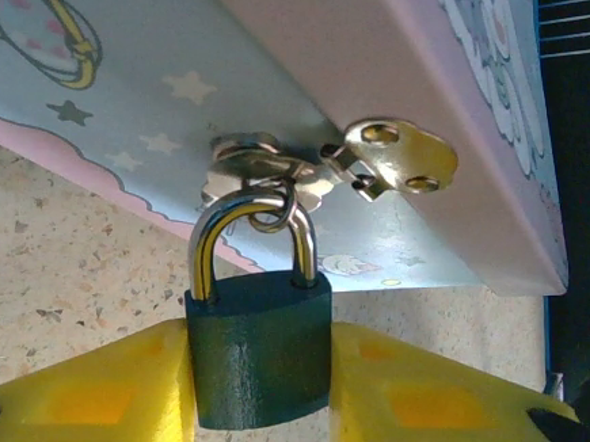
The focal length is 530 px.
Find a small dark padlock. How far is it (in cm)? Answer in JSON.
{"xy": [261, 334], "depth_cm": 8.2}
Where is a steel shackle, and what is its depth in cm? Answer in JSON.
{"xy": [243, 204], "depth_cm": 8.4}
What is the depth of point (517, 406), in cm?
6.3
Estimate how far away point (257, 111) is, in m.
0.08
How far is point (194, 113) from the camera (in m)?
0.08
